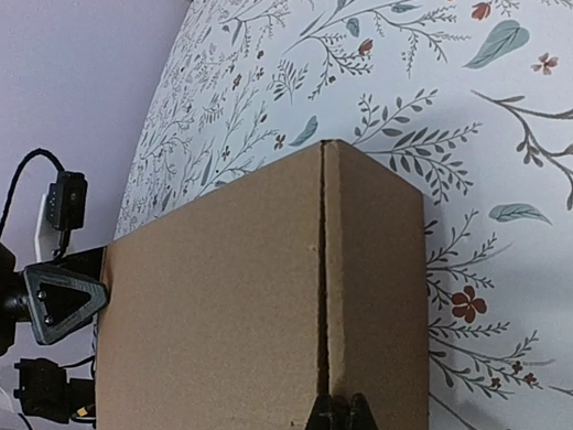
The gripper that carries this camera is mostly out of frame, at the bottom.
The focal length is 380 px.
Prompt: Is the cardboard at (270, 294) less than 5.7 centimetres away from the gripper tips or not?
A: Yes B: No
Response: A

